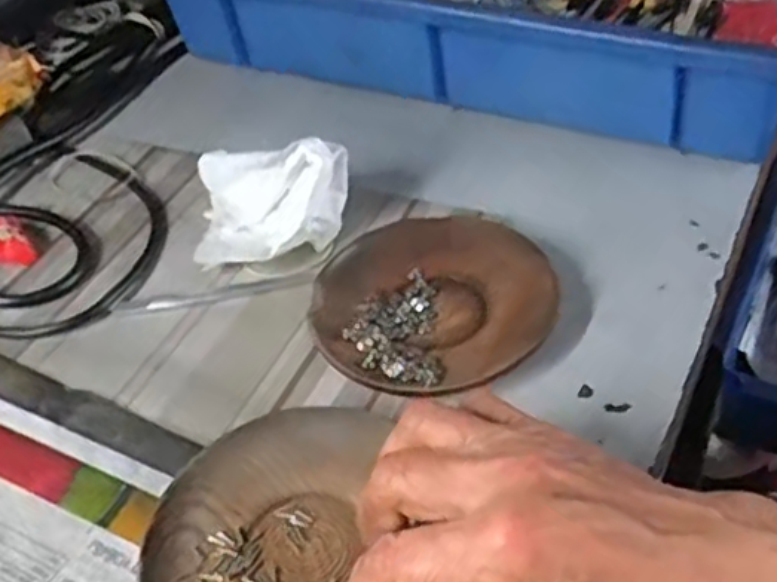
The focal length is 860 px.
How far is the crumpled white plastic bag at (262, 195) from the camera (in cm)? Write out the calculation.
Opposite edges: (198, 175), (348, 175)
True size ≈ 8.0 cm
Apparent size = 348 − 198 = 150 px
Depth = focal length × true size ÷ apparent size = 860 × 8.0 ÷ 150 = 45.9 cm
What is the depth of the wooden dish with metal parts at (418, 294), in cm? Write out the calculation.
Opposite edges: (309, 305), (558, 305)
True size ≈ 12.0 cm
Apparent size = 558 − 309 = 249 px
Depth = focal length × true size ÷ apparent size = 860 × 12.0 ÷ 249 = 41.4 cm
